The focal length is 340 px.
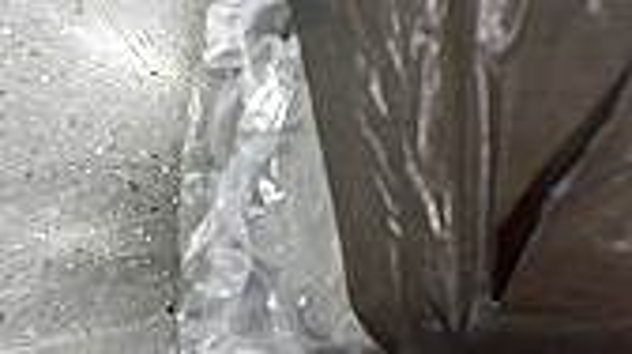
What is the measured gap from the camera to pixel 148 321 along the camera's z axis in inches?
7.32

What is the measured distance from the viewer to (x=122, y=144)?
6.56 inches

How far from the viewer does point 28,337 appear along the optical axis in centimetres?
14.3

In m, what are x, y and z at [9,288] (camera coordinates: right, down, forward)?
(-0.127, 0.046, 0.141)

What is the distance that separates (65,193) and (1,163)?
0.084 ft

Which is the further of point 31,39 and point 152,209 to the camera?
point 152,209

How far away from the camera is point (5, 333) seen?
139 millimetres

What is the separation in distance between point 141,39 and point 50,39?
0.122 feet

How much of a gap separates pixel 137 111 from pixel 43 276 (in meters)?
0.09

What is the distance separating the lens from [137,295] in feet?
0.60

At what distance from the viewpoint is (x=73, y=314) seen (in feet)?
0.50

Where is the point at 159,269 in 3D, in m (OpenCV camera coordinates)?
(-0.093, 0.055, 0.203)

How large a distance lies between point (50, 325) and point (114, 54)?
0.13 m

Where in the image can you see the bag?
[423,171]

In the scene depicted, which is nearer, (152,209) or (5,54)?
(5,54)

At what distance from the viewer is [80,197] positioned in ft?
0.52

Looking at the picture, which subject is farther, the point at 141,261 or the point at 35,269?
the point at 141,261

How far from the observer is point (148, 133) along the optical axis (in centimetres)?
17.3
